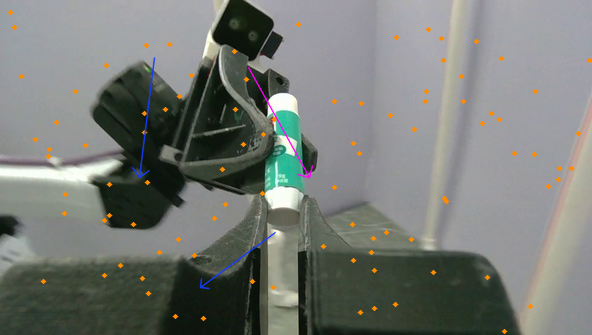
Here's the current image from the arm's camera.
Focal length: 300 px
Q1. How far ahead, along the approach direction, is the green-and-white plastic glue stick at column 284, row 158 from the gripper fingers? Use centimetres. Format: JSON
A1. {"estimate_cm": 1.8}

